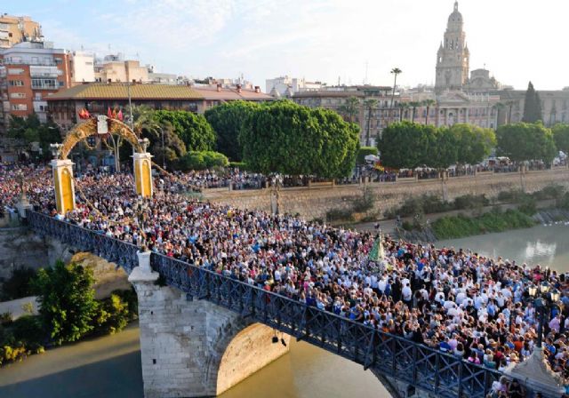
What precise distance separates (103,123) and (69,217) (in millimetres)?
5382

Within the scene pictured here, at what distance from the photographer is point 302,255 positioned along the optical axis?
1873 centimetres

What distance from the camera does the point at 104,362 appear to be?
22.0 metres

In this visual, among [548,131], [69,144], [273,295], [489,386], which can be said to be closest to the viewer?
[489,386]

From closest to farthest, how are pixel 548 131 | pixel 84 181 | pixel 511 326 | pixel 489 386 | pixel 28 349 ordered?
pixel 489 386 → pixel 511 326 → pixel 28 349 → pixel 84 181 → pixel 548 131

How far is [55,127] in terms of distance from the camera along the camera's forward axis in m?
52.3

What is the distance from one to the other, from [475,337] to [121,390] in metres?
14.1

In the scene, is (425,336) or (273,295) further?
(273,295)

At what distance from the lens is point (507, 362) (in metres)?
10.3

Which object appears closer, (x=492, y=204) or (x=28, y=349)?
(x=28, y=349)

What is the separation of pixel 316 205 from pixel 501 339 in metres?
29.5

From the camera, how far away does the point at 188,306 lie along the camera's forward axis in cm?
1827

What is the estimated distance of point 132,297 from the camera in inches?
1038

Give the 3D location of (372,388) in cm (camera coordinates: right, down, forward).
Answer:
(321, 695, 1941)

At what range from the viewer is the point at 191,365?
1864 cm

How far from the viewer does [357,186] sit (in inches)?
1683

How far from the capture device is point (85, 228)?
22625mm

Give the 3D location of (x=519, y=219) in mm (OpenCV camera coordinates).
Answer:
(20508, 1822, 46219)

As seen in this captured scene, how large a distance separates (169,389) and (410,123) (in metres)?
34.4

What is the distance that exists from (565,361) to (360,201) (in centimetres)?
3201

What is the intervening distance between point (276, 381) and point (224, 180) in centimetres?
2100

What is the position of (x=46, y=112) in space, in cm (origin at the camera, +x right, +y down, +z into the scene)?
(-2812, -1025, 6266)

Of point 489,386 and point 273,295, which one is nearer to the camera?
point 489,386
